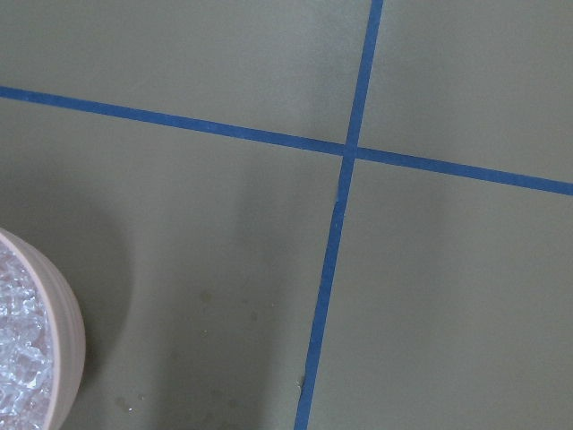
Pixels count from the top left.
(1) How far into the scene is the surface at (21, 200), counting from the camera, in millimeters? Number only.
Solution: 355
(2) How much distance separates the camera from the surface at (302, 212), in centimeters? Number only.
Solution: 34.6
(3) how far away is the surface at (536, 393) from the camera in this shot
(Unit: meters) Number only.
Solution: 0.322
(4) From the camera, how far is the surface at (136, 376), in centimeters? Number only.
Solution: 33.5
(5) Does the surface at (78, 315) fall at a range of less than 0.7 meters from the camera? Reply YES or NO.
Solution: YES
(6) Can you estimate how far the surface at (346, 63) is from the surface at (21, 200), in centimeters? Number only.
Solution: 30.4
